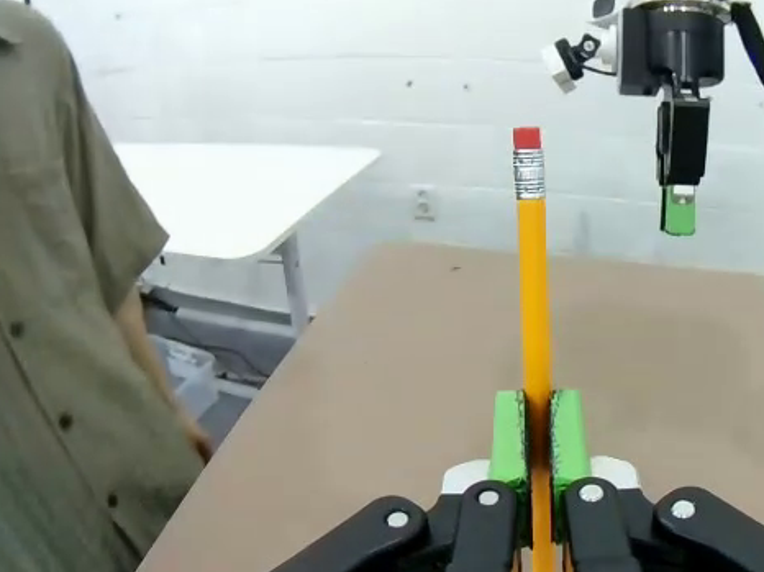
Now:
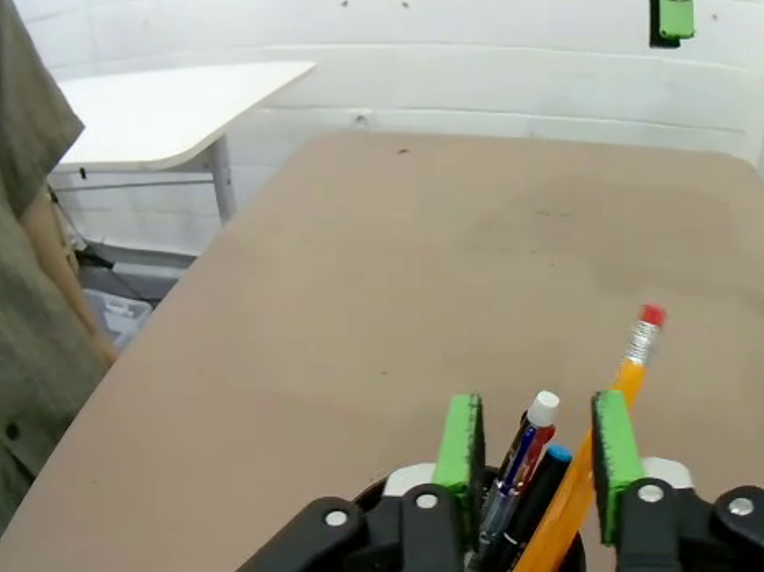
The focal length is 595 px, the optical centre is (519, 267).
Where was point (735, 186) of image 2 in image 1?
[750, 312]
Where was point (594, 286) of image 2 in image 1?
[606, 419]
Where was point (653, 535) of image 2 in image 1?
on the gripper
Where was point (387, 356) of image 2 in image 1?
[431, 476]
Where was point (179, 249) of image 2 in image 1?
[242, 301]
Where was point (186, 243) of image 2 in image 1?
[249, 296]
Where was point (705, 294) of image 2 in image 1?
[701, 429]
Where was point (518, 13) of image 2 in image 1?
[573, 101]
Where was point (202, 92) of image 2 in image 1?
[273, 179]
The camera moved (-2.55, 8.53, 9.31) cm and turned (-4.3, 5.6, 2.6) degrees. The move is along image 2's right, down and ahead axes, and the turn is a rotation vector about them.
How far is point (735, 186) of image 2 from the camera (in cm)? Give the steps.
Same point in image 1: (750, 312)
Lens distortion: too large to triangulate
Estimated depth: about 66.2 cm
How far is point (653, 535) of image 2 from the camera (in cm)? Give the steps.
Same point in image 1: it moves with the camera, so can't triangulate
Estimated depth: about 9.1 cm
